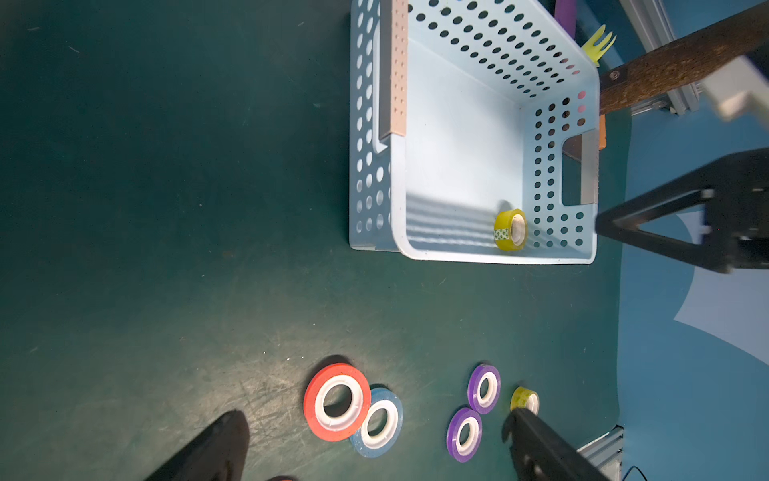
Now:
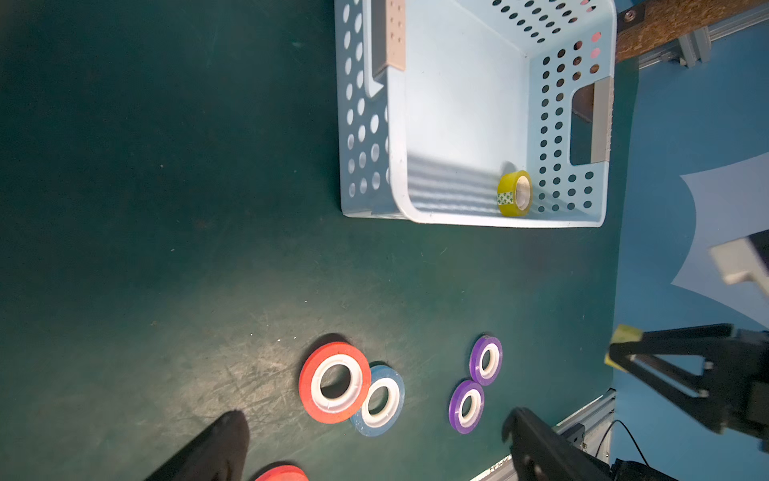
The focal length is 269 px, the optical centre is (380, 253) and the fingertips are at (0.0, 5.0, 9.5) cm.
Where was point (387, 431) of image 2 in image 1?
[385, 453]
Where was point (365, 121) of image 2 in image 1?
[372, 170]
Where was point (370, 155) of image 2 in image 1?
[375, 199]
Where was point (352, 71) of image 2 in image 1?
[362, 128]
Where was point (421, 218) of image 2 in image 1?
[418, 255]
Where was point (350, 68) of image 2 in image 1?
[361, 125]
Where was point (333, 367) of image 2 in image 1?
[336, 387]
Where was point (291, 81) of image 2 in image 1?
[311, 135]
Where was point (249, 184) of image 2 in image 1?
[271, 220]
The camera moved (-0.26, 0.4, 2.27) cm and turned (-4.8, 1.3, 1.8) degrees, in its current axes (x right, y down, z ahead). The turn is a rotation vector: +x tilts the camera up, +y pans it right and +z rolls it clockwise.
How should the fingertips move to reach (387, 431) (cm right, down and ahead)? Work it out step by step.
Same point in image 1: (385, 453)
Lens distortion: small, but non-square pixels can throw off triangulation
Estimated depth ≈ 24.3 cm
Right of the camera ≈ 0.6 cm
Down from the camera ≈ 15.0 cm
Offset = (right, down, depth) − fingertips = (0.6, 15.0, 24.3) − (0.0, 5.0, 9.5) = (0.6, 10.0, 14.8) cm
If I closed now, would that point be between the fingertips? no
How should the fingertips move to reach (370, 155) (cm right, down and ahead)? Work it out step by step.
Same point in image 1: (375, 199)
Lens distortion: small, but non-square pixels can throw off triangulation
Estimated depth ≈ 15.6 cm
Right of the camera ≈ -0.6 cm
Down from the camera ≈ -5.3 cm
Offset = (right, down, depth) − fingertips = (-0.6, -5.3, 15.6) − (0.0, 5.0, 9.5) = (-0.6, -10.3, 6.1) cm
If I closed now, would that point be between the fingertips? no
